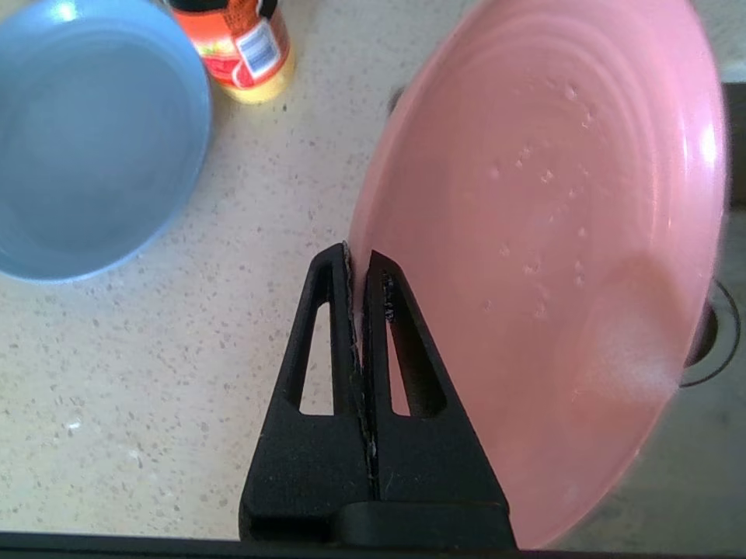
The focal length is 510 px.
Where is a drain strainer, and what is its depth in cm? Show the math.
Location: (718, 340)
Edge pixels: (703, 382), (731, 296)
Apparent size = √((731 - 703)² + (382 - 296)²) = 90 px
Real size ≈ 8.5 cm
Depth = focal length · real size / apparent size = 510 · 8.5 / 90 = 48.2 cm
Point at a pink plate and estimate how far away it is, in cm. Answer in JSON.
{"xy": [542, 200], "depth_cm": 18.3}
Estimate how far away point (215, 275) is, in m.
0.319
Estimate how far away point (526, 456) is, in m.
0.197
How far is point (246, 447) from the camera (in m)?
0.299
